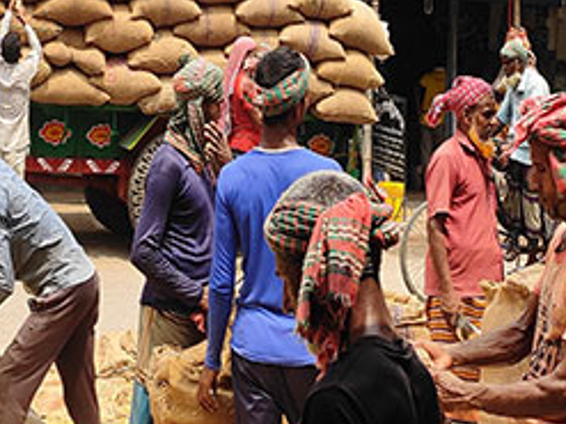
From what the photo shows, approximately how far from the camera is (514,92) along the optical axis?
1191 centimetres

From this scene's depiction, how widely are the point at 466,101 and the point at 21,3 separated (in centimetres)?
571

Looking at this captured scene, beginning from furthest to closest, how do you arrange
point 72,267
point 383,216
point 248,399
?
1. point 72,267
2. point 248,399
3. point 383,216

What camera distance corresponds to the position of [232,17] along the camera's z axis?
11.5 metres

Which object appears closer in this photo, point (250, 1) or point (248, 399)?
point (248, 399)

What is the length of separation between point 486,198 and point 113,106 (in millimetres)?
5976

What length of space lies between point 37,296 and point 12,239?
0.76ft

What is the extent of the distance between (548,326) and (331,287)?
87cm

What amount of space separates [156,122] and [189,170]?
6.54m

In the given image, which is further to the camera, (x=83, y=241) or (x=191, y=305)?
(x=83, y=241)

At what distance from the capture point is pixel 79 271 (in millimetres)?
5022

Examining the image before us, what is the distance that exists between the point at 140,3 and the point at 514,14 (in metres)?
6.54

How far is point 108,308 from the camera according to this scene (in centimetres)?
982

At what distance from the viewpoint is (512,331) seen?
3.75 meters

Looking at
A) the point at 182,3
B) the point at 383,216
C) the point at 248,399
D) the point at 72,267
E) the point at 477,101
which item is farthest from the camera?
the point at 182,3

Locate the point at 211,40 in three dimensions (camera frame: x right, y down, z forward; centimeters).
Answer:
(-60, -145, 1152)

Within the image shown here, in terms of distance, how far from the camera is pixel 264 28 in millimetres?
11731

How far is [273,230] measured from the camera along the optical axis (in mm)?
3027

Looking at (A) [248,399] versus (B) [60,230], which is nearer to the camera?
(A) [248,399]

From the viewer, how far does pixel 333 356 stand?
2877 millimetres

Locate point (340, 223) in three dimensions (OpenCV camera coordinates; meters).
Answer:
(0.12, 0.02, 2.88)

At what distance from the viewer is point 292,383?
4143mm

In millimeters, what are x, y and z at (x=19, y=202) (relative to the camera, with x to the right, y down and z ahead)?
(-971, -33, 4998)
